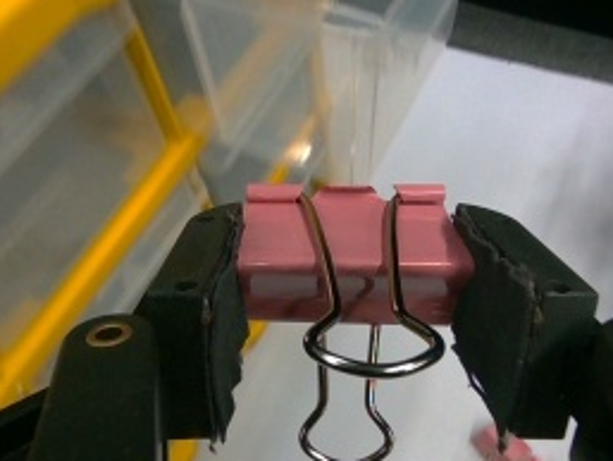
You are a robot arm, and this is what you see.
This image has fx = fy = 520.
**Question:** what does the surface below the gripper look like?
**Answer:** It's a plain, smooth white or pale grey surface.

**Question:** I'd like to know the distance between the surface at 110,111 and the surface at 206,123. Use inches.
**Answer:** 1.6

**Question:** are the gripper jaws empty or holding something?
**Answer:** holding something

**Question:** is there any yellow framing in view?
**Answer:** Yes, there are yellow bars on the left side.

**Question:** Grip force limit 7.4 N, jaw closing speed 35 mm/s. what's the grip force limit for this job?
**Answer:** The grip force limit is 7.4 N.

